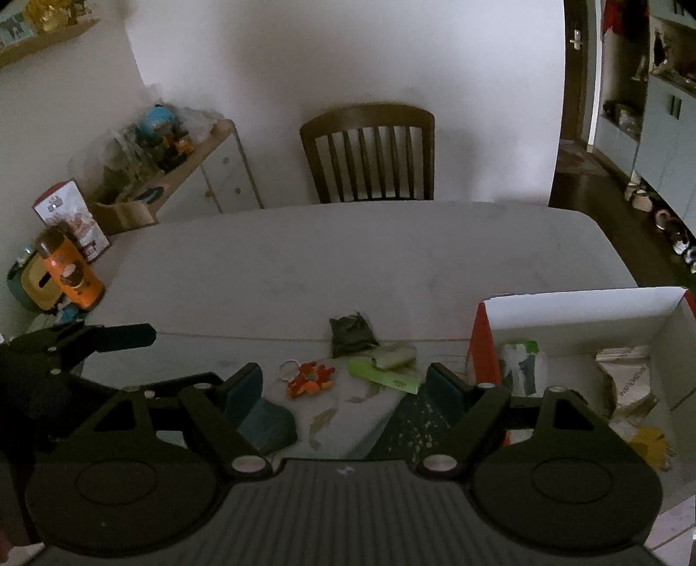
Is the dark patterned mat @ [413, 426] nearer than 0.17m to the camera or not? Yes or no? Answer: No.
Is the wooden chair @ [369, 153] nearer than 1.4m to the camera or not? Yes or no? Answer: Yes.
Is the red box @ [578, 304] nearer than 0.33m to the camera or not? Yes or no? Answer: Yes.
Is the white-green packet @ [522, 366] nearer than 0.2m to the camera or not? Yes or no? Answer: No.
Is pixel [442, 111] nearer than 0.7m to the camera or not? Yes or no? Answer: No.
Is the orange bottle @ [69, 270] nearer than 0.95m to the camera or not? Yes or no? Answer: Yes.
